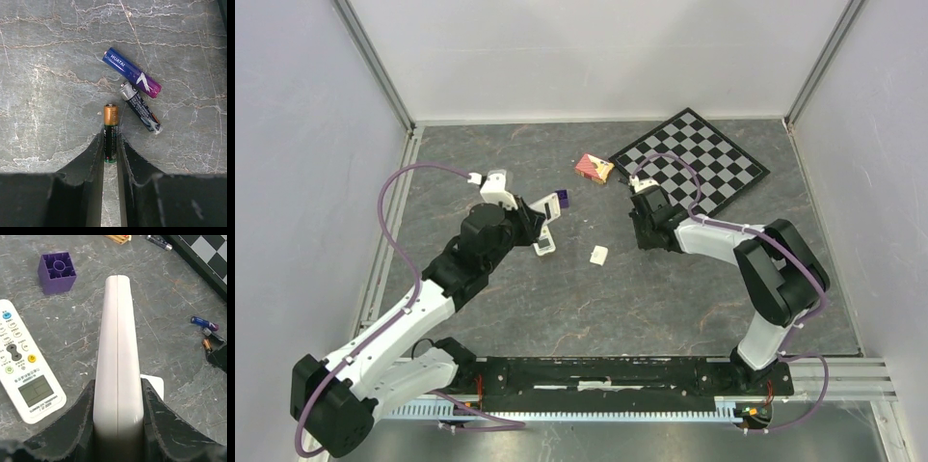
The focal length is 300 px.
Input: Next, the distance between the remote control located at 16,360 and the purple block located at 56,273.
1) 106 millimetres
2) 72 millimetres
Output: 1)
Input: Can you tell if the purple block located at 56,273 is closer to the camera than the spot at pixel 210,380?
1) No
2) Yes
Output: 2)
Input: How far apart, point to point, are the spot at pixel 188,354 and the spot at pixel 84,306?
1) 328 millimetres
2) 158 millimetres
3) 682 millimetres
4) 76 millimetres
Output: 2)
Input: I need the actual distance from the spot at pixel 210,380 to the spot at pixel 186,269, not the on-screen one.
1) 100 millimetres
2) 530 millimetres
3) 304 millimetres
4) 175 millimetres
Output: 4)
Input: Does the remote control located at 16,360 sit beyond the 200 millimetres mark from the camera?
1) Yes
2) No
Output: 1)
